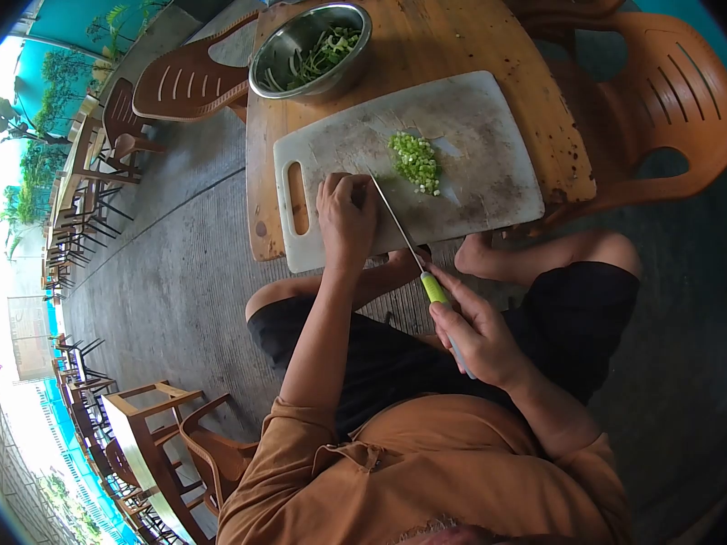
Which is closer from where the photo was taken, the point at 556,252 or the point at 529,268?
the point at 556,252

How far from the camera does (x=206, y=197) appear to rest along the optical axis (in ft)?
4.43

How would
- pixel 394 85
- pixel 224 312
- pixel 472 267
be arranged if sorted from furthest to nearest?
pixel 224 312 > pixel 472 267 > pixel 394 85

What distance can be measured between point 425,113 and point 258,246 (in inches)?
14.15

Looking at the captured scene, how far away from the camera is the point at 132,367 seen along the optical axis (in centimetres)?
190.9

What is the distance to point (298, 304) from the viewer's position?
1.828 feet

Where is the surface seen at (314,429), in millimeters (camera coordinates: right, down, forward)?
(-65, 207, 323)

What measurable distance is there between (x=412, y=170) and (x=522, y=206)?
0.16 meters

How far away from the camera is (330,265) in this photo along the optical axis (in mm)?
366

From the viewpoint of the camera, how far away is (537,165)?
1.035 ft

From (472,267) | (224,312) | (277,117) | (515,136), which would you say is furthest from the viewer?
(224,312)

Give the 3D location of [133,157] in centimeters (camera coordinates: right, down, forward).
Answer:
(-198.7, -98.8, 163.3)

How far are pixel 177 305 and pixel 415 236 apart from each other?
1665 mm

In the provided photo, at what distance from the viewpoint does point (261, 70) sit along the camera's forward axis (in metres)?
0.39

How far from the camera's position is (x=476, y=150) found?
33.7 cm

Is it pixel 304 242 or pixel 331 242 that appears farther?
pixel 304 242

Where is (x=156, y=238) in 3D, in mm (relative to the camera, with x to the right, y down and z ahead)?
(-1443, -237, 1549)

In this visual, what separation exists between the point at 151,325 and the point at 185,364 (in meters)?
0.52

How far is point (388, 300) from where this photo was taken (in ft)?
3.30

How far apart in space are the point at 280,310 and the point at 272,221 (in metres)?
0.18

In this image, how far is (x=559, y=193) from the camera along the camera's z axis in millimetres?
304

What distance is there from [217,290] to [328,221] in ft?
4.00

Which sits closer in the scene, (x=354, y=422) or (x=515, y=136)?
(x=515, y=136)
